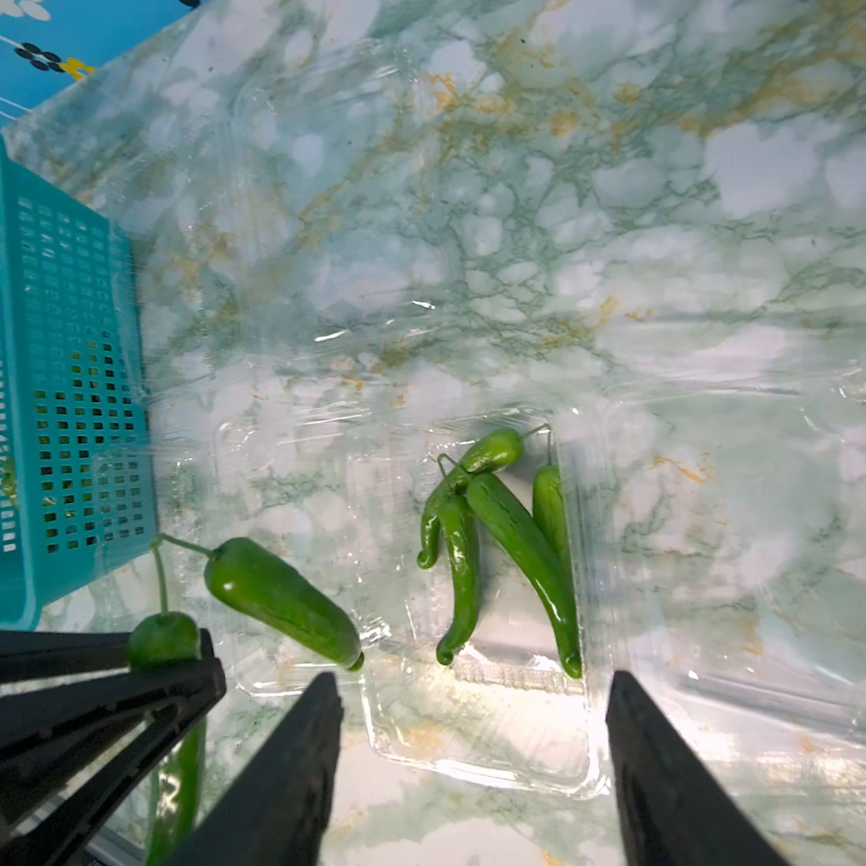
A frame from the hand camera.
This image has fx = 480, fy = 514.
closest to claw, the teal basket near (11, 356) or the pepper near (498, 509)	pepper
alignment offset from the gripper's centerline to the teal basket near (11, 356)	left: 31.5 cm, down: 2.3 cm
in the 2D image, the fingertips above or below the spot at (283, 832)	above
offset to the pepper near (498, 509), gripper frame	right: 2.0 cm, down: 5.5 cm, forward: 13.6 cm
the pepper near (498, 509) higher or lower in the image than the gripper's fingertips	higher
